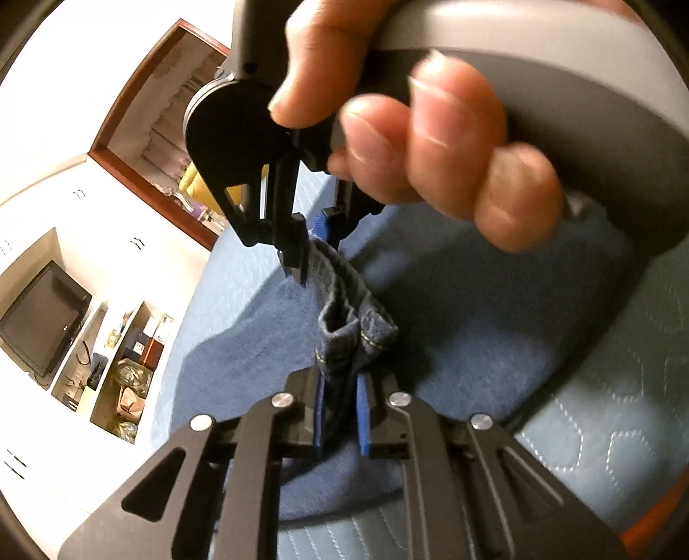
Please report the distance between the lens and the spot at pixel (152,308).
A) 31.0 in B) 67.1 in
B
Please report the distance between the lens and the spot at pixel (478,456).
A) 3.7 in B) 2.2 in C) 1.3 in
B
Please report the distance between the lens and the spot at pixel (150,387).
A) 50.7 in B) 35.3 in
A
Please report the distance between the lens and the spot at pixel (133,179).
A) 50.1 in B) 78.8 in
B
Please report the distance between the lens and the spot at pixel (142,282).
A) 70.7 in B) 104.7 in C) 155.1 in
A
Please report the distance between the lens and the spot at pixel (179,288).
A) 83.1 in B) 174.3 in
A
